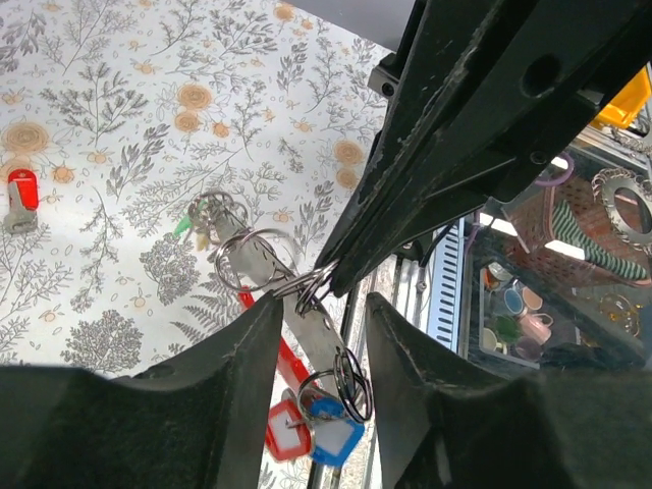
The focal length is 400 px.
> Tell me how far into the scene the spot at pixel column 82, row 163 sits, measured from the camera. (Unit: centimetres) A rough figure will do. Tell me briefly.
Around 41 centimeters.
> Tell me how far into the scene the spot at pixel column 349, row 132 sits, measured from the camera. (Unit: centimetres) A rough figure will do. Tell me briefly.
Around 54 centimeters.
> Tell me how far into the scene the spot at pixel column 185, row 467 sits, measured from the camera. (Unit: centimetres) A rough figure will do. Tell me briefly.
Around 6 centimeters.
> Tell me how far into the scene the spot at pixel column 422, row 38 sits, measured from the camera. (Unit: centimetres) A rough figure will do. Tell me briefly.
Around 10 centimeters.
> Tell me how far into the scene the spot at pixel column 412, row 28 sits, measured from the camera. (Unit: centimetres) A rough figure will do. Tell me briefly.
Around 14 centimeters.
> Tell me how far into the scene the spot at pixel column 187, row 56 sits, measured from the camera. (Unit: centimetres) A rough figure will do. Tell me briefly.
Around 50 centimeters.
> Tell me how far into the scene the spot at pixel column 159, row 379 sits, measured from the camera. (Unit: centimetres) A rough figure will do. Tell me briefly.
The spot at pixel column 159, row 379 sits about 7 centimeters away.
